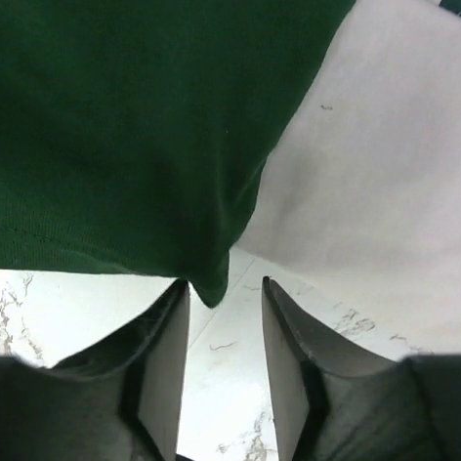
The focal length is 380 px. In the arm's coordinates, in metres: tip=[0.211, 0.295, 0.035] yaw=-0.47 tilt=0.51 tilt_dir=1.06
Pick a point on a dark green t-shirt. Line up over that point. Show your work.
Dark green t-shirt: pixel (100, 134)
Spot straight below the gripper: (224, 285)
Gap right in the image ≈ -0.039 m
Gap up in the image ≈ 0.060 m
Image right, in the arm's axes = (cos(yaw), sin(yaw)) = (cos(-0.47), sin(-0.47)) = (0.892, -0.453)
Image up, in the arm's axes = (-sin(yaw), cos(yaw)) = (0.453, 0.892)
Move = gap right × image right + gap up × image up = -0.039 × (0.892, -0.453) + 0.060 × (0.453, 0.892) = (-0.008, 0.071) m
New position = tip + move = (0.211, 0.295) + (-0.008, 0.071) = (0.203, 0.366) m
Length of the move = √((-0.008)² + 0.071²) = 0.071 m
Lined up before moving (within 0.02 m)? 0.071 ≥ 0.02, so no
